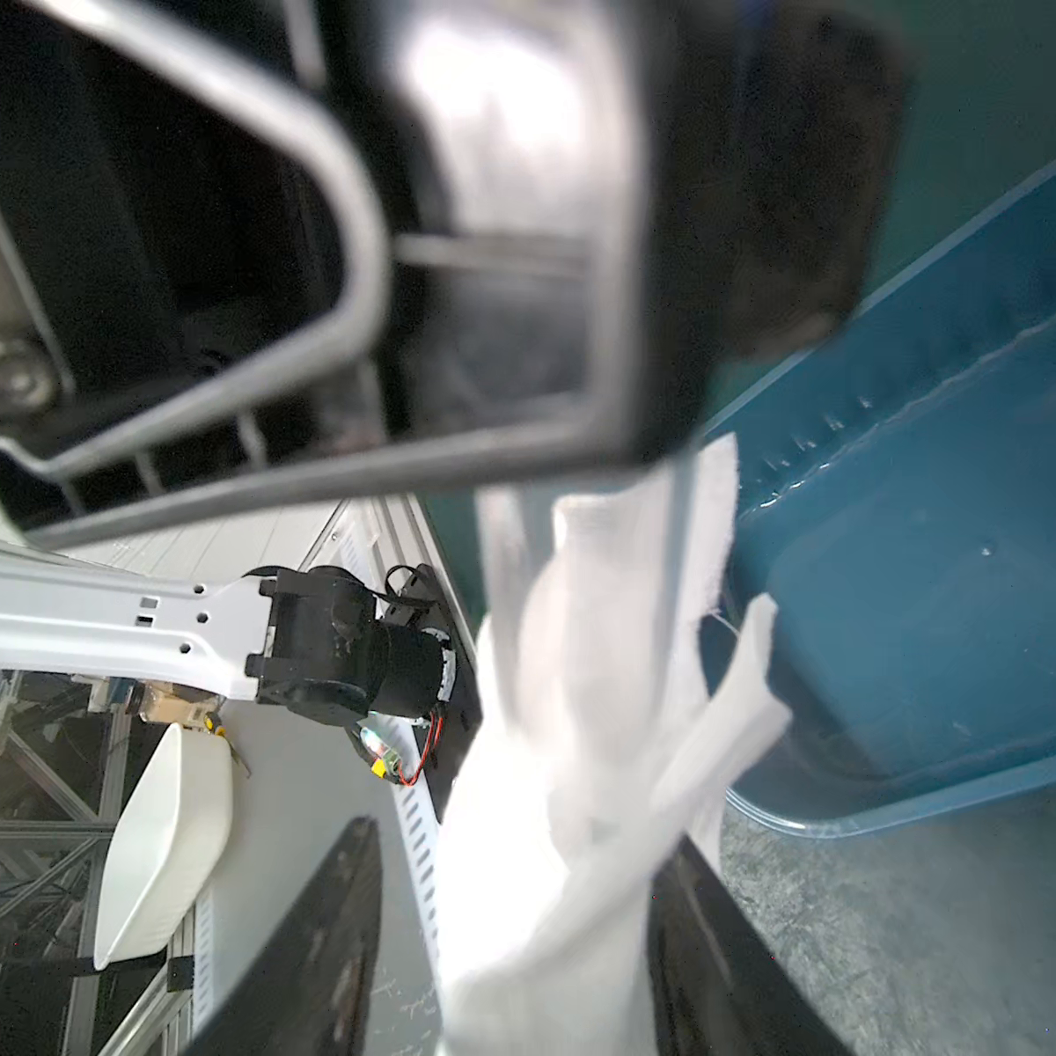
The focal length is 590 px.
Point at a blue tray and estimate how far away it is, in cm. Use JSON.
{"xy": [1034, 471], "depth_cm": 23.5}
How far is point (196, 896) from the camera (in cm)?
65.6
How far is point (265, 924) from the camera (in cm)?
54.7
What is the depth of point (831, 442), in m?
0.287
